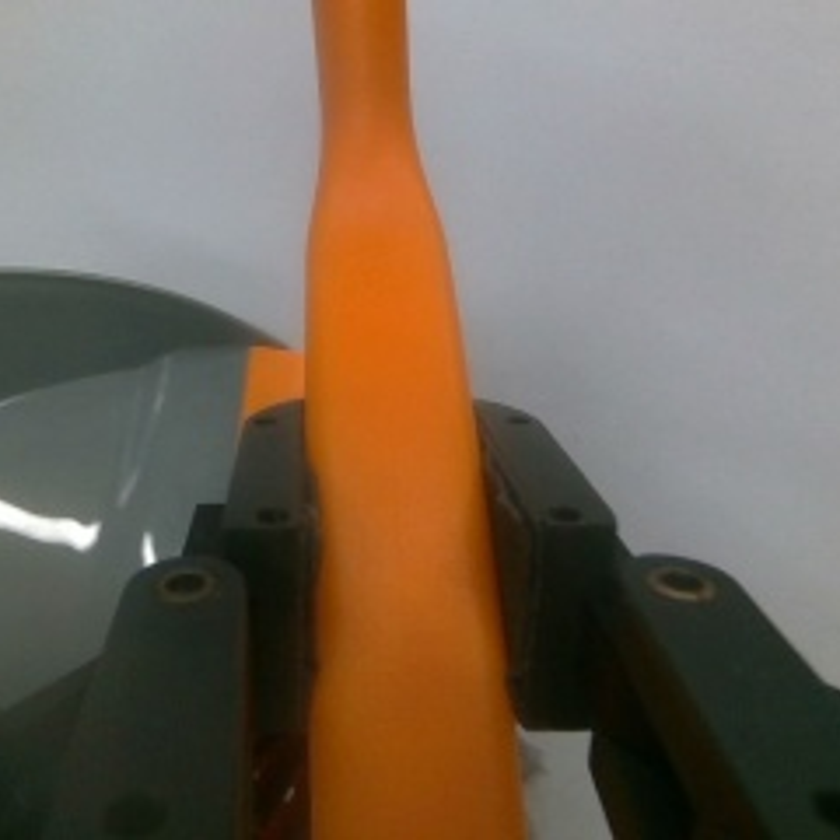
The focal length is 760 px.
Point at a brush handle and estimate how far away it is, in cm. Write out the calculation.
Pixel: (383, 435)
Edge pixels: (305, 427), (472, 416)
Size in the image = √((472 - 305)² + (427 - 416)²) = 167 px
True size ≈ 2.1 cm
Depth = focal length × true size / size in the image = 760 × 2.1 / 167 = 9.6 cm
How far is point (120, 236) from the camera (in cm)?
21.3
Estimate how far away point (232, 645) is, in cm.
6.2
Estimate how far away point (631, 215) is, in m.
0.212
